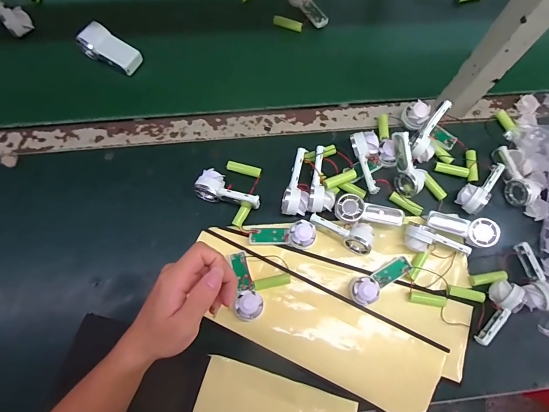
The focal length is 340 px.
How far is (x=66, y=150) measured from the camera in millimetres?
522

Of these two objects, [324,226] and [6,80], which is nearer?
[324,226]

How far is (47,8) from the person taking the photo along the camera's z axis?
61.0cm

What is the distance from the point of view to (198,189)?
18.66 inches

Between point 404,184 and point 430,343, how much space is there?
0.725 ft

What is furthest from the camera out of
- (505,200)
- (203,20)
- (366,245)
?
(203,20)

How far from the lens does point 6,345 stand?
17.84 inches

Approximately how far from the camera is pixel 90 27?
1.811 feet

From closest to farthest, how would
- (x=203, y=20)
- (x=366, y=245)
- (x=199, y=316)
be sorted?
1. (x=199, y=316)
2. (x=366, y=245)
3. (x=203, y=20)

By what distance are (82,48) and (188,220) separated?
32.4 cm

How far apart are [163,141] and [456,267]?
47.1 centimetres

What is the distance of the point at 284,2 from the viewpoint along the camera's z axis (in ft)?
2.03

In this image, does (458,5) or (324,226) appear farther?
(458,5)

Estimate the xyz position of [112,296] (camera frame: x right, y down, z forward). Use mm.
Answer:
(-217, 125, 470)

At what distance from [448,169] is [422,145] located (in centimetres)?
6.2

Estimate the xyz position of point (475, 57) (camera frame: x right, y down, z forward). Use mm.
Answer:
(263, -193, 425)

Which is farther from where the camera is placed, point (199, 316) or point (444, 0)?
point (444, 0)

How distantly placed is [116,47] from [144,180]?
225 millimetres

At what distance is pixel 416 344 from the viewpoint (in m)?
0.43

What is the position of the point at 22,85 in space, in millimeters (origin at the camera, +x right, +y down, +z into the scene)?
(-436, -209, 626)

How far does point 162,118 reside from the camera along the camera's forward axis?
54.5cm

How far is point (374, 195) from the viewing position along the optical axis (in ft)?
1.60

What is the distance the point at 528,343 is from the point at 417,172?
278 mm
